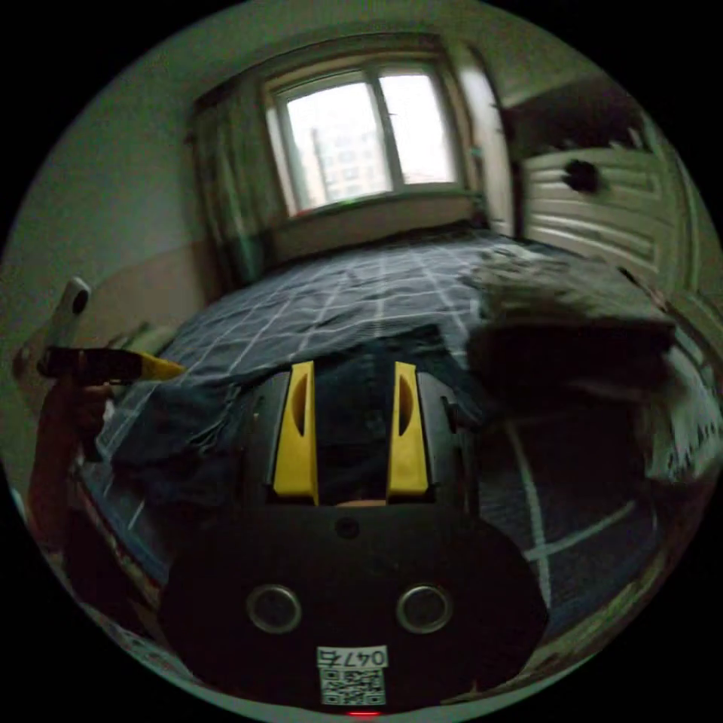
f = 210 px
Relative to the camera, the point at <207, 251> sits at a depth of 1834 millimetres.
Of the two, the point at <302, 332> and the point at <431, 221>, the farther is the point at <431, 221>.
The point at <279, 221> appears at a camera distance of 2012 millimetres.
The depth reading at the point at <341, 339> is 641 millimetres.
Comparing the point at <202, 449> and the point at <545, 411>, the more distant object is the point at <202, 449>.
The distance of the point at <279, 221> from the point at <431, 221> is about 1721 millimetres.
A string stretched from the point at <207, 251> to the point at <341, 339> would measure 2463 millimetres.
